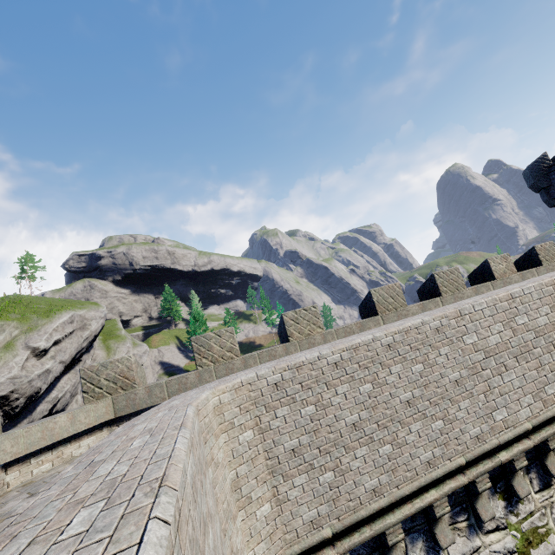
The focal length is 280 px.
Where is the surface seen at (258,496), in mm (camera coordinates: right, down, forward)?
(-271, 3184, 4035)

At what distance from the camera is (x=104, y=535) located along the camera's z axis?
1.11 metres

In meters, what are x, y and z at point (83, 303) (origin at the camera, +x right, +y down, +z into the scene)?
(-31.50, 4.30, 45.09)

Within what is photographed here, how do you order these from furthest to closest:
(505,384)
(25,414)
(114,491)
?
(25,414) → (505,384) → (114,491)

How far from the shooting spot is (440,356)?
212 inches

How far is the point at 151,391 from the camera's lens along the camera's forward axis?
24.9 ft

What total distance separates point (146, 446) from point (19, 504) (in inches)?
183

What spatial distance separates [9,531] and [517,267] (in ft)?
59.2

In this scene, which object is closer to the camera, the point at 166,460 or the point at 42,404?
the point at 166,460

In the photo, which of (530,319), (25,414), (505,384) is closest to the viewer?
(505,384)

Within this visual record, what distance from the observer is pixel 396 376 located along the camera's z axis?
507 centimetres

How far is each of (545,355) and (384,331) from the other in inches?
152

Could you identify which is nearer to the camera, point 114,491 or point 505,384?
point 114,491

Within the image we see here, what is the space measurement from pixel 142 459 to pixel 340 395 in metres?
3.57

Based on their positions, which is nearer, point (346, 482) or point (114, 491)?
point (114, 491)

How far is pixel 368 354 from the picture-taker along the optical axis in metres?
5.04

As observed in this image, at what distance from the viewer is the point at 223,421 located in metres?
4.07

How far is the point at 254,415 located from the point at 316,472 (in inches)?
51.9

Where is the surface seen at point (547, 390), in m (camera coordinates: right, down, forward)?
(5.63, 2.36, 5.79)

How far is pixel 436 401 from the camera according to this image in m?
5.14

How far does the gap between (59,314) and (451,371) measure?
45499 mm

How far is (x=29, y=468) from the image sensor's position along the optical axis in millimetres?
5828

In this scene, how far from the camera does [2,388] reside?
28.3 metres
